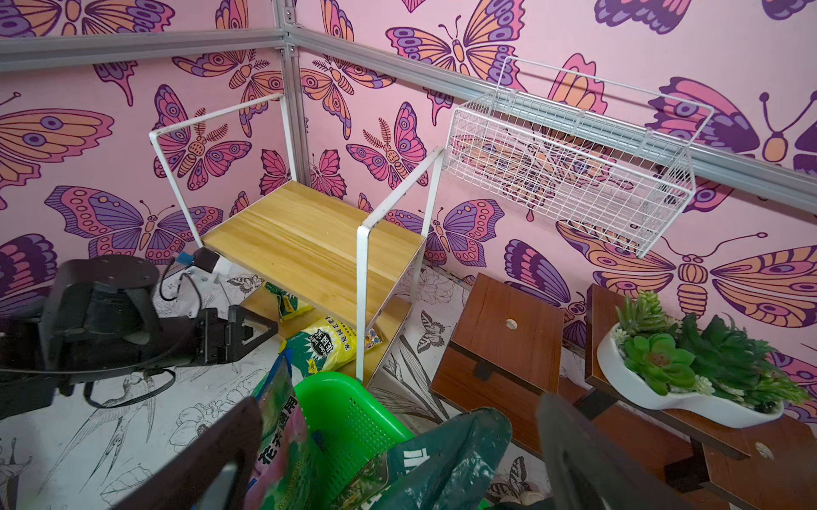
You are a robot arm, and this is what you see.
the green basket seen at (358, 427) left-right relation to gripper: Left
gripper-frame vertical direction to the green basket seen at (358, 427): Down
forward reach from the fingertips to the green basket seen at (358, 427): 8.3in
